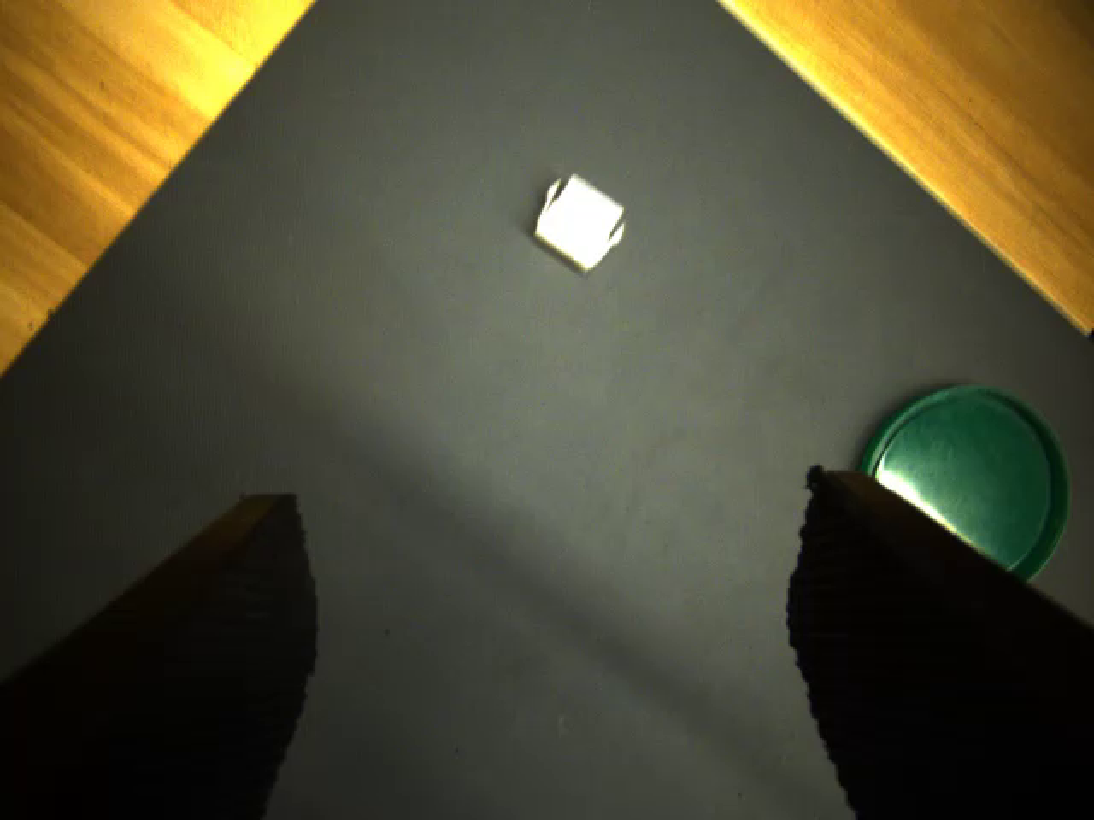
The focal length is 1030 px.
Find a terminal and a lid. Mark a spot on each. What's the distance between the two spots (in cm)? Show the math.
Terminal: at (580, 221), depth ≈ 30.4 cm
Lid: at (970, 479), depth ≈ 33.9 cm
Offset across the image ≈ 14.9 cm
Depth offset = 33.9 − 30.4 = 3.5 cm
Total distance = √(offset across the image² + depth offset²) = √(14.9² + 3.5²) = 15.3 cm
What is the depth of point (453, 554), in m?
0.312
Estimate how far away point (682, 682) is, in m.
0.318
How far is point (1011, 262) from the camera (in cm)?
34.7
